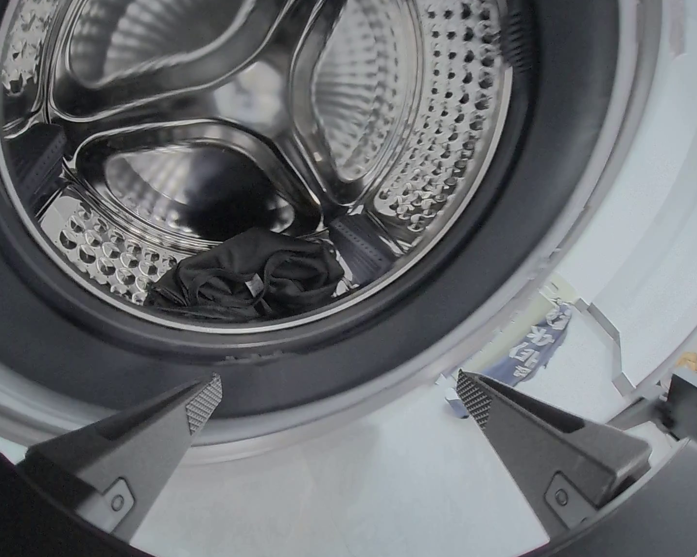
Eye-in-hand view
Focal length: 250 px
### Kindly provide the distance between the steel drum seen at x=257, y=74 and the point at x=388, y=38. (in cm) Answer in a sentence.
The distance separating the steel drum seen at x=257, y=74 and the point at x=388, y=38 is roughly 19.7 centimetres.

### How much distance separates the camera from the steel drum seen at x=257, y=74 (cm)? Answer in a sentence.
The depth of the steel drum seen at x=257, y=74 is 21.3 centimetres.

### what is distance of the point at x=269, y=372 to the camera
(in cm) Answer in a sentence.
Looking through the camera, the point at x=269, y=372 is about 18.0 centimetres away.

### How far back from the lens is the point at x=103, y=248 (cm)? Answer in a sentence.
Seen from the camera, the point at x=103, y=248 lies at a depth of 21.4 centimetres.

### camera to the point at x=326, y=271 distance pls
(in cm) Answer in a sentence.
The camera is separated from the point at x=326, y=271 by 28.9 centimetres.

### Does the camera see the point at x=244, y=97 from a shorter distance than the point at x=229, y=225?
yes

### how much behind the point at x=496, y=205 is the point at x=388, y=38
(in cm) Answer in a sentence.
The extra depth of the point at x=388, y=38 over the point at x=496, y=205 is 8.4 centimetres.

